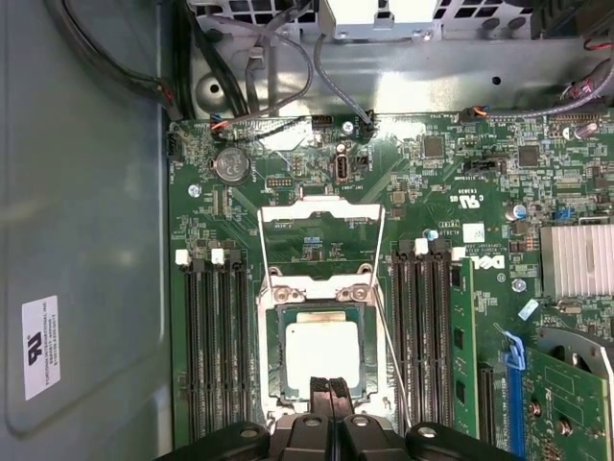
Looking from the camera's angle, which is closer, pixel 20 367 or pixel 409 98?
pixel 20 367

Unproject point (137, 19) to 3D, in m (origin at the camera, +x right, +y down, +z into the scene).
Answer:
(-0.091, -0.115, 0.201)

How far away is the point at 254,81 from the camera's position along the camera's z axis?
25.0 centimetres

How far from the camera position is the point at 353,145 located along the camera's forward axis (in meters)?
0.23

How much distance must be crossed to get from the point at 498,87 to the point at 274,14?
0.496ft

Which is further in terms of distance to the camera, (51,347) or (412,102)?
(412,102)

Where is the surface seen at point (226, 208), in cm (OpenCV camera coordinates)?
(-4.9, -1.6, 23.1)

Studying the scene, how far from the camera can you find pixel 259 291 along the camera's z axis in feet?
0.74

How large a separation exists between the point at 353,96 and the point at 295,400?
0.19 meters

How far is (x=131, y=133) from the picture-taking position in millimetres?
192

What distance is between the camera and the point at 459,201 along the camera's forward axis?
9.07 inches

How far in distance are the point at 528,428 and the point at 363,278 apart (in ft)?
0.42

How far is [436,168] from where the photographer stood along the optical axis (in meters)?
0.23

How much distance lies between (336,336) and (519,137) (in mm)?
165

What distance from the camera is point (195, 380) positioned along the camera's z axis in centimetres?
22.3

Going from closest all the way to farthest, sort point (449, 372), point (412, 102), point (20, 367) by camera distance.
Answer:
1. point (20, 367)
2. point (449, 372)
3. point (412, 102)

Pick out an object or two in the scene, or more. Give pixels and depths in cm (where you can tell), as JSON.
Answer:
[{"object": "thin locking lever", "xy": [391, 355], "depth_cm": 22.5}, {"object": "cpu cover", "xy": [321, 205]}]

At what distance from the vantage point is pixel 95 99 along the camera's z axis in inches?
6.23
